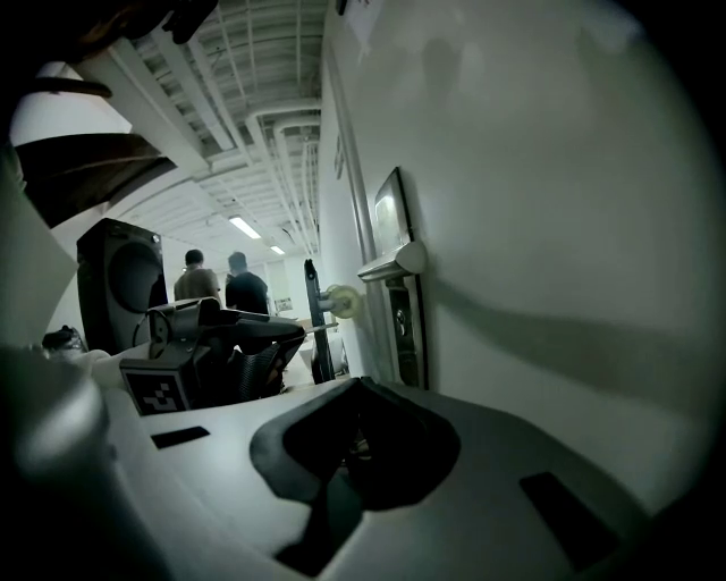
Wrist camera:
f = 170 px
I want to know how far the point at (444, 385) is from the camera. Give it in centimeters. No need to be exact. 18 centimeters
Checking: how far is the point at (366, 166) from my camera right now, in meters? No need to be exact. 0.27 meters
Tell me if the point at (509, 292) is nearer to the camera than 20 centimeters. Yes
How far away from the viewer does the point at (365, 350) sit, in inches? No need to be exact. 29 inches
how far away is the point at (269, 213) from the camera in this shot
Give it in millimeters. 2576 millimeters
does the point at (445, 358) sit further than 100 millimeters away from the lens Yes
